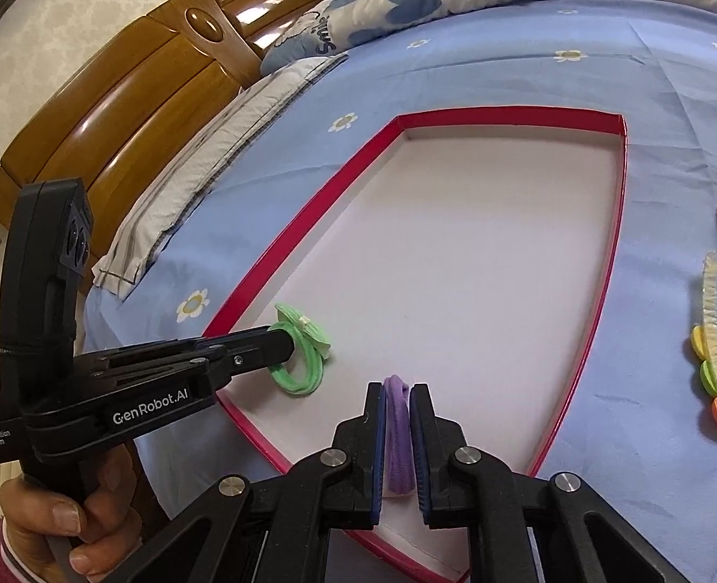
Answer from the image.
* **excess range of the point at (218, 143) relative to the point at (663, 309) (centimeters):** 47.8
* **excess range of the point at (607, 310) relative to the point at (498, 473) (centimeters):** 5.8
* **excess range of the point at (358, 268) relative to the point at (350, 328) (centimeters):** 2.9
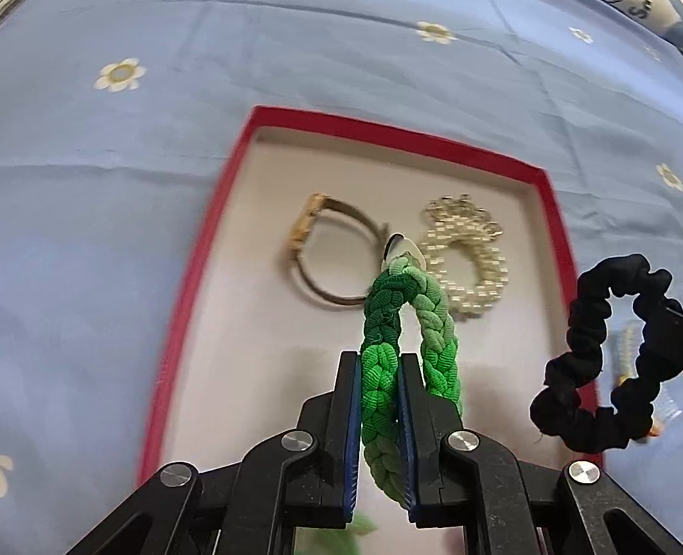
* **excess range of the point at (346, 266) relative to the point at (528, 522) (centimeters):** 16.8
* **excess range of the point at (309, 145) relative to the point at (585, 324) (centimeters):** 11.9
* **excess range of the point at (559, 56) relative to the point at (367, 390) (centimeters):** 29.6
